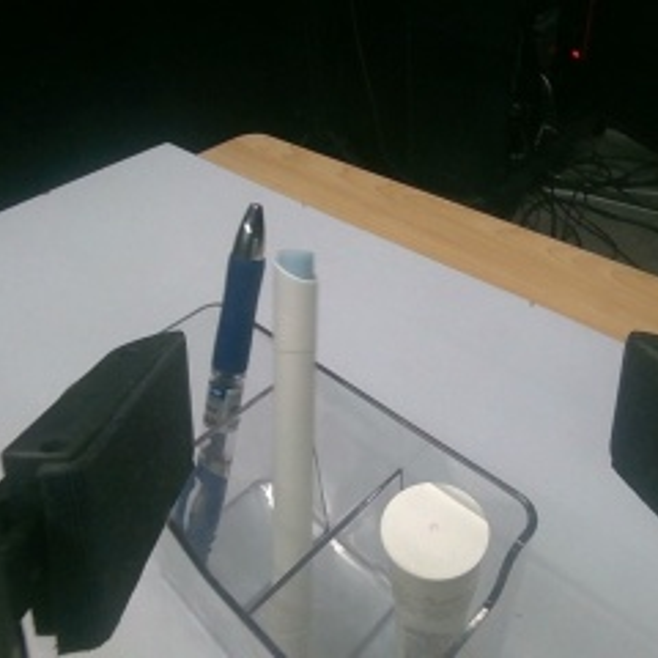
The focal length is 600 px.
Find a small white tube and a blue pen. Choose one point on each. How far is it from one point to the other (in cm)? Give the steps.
Small white tube: at (434, 527), depth ≈ 15.1 cm
Blue pen: at (209, 464), depth ≈ 17.0 cm
Offset in the image plane ≈ 6.2 cm
Depth offset = 17.0 − 15.1 = 1.9 cm
Distance = √(offset in the image plane² + depth offset²) = √(6.2² + 1.9²) = 6.5 cm
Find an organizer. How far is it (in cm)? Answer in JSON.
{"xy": [376, 456], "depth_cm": 17.8}
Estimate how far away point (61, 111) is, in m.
0.85
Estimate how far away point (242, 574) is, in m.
0.23
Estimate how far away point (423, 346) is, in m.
0.33
